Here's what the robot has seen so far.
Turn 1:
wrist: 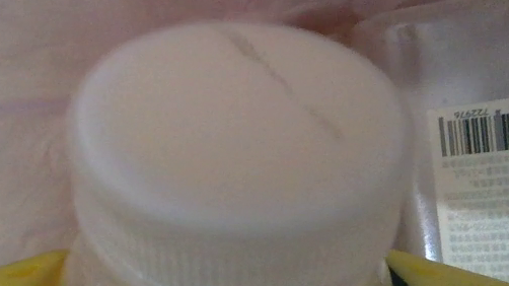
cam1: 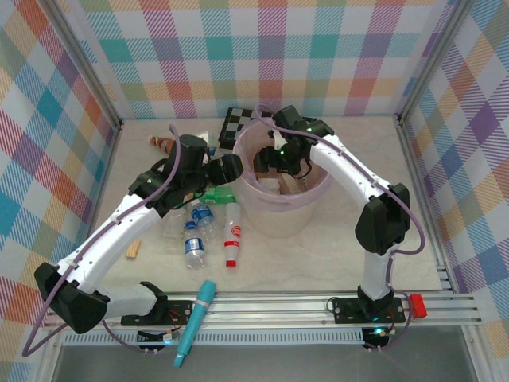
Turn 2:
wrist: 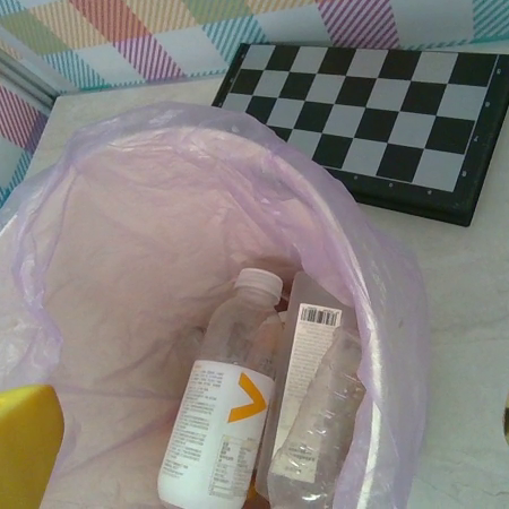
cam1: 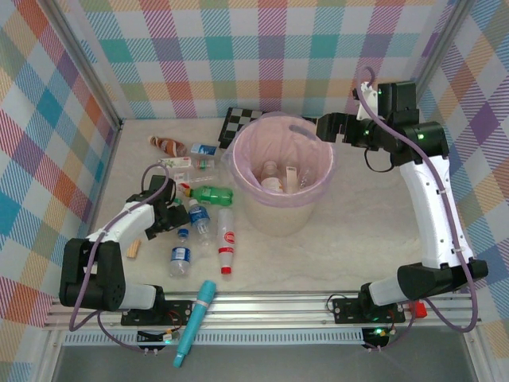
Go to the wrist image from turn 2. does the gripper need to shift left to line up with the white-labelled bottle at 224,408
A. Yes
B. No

A

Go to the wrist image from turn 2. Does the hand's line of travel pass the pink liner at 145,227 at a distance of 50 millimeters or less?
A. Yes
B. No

B

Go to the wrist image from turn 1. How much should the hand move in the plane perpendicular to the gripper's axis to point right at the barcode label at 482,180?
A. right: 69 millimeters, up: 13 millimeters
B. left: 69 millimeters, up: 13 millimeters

A

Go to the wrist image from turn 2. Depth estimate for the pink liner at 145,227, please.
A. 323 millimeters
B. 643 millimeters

A

